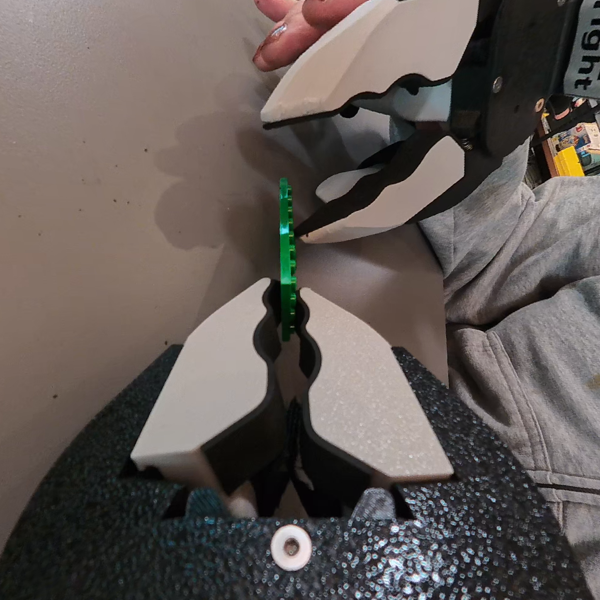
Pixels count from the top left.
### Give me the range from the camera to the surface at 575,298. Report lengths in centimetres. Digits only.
27.5

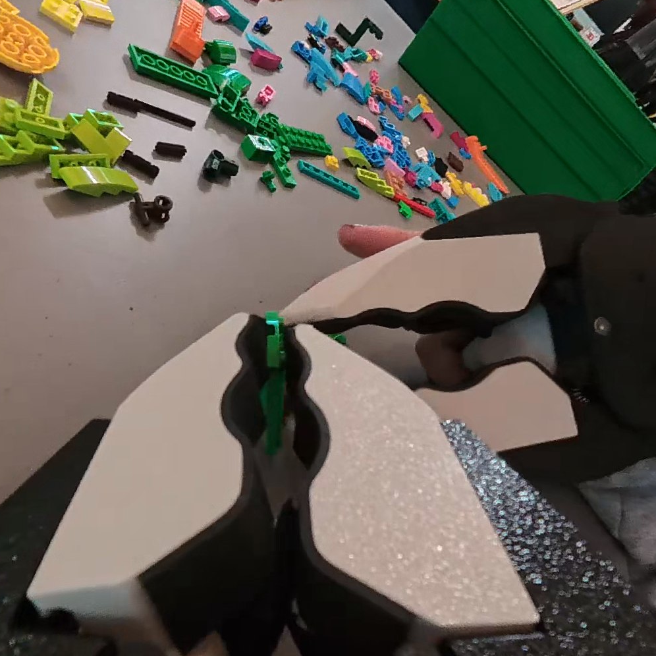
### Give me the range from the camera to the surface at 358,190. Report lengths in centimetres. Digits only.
34.9

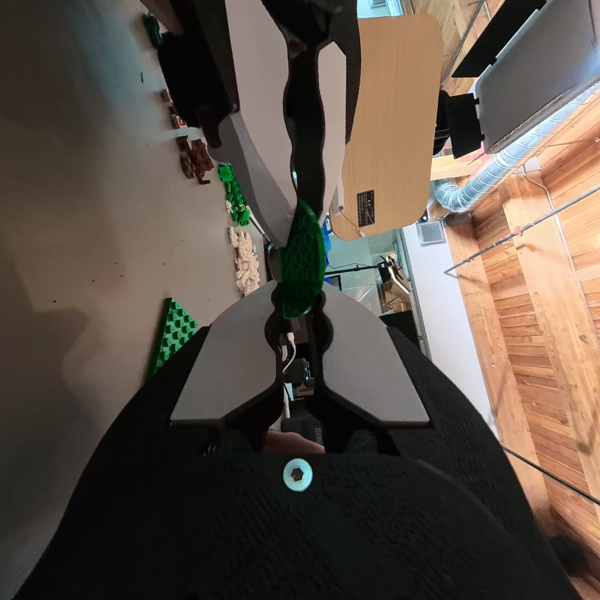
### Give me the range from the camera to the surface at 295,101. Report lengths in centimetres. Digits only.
12.0

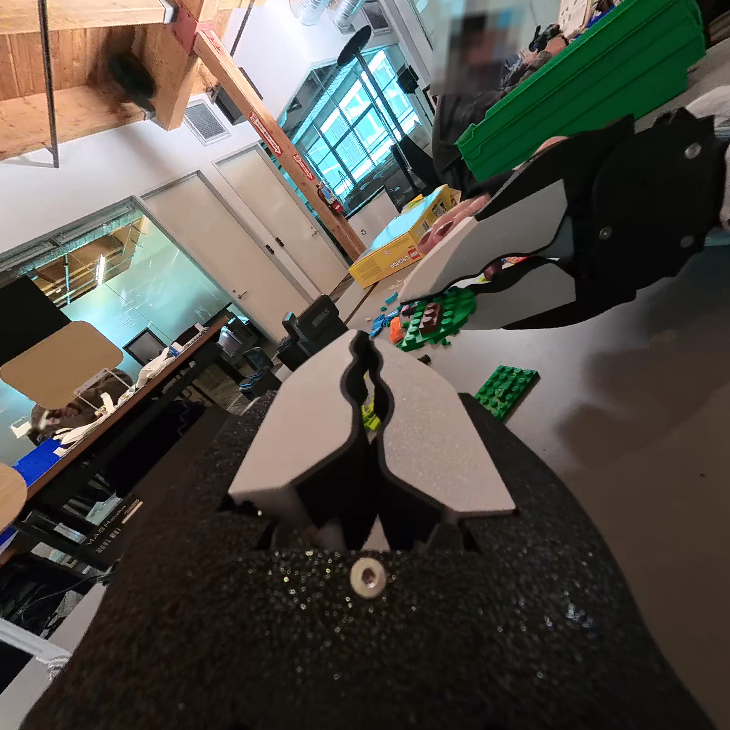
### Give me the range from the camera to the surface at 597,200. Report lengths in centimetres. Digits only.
14.3

